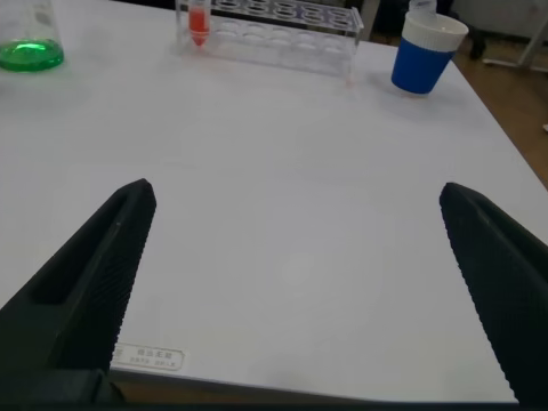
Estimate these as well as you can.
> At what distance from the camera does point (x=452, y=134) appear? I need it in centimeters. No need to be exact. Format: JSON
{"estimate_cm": 45}
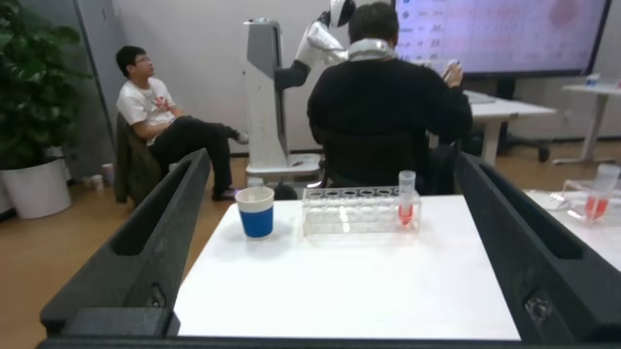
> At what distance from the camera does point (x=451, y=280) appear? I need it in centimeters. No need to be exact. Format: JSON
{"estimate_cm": 50}
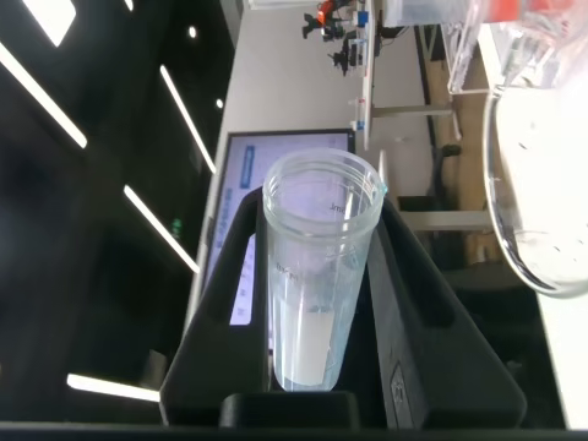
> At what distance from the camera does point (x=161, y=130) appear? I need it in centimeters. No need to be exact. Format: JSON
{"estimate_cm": 484}
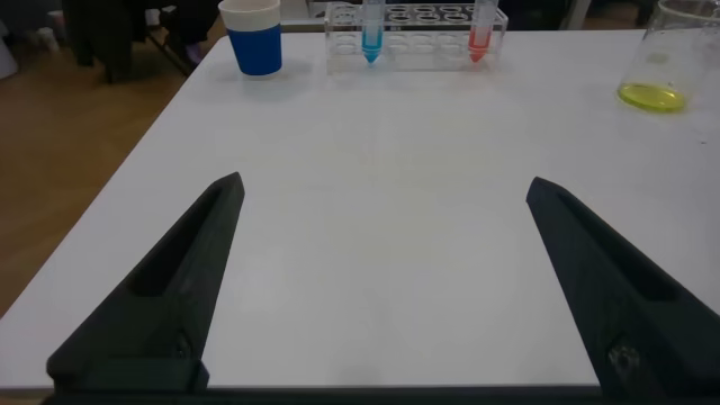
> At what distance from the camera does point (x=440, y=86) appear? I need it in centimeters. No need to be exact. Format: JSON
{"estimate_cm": 48}
